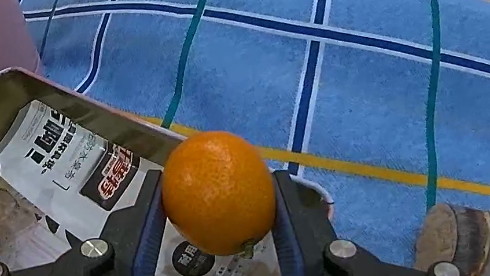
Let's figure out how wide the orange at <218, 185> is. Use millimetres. Around 33 mm
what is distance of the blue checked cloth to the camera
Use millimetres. Around 189 mm
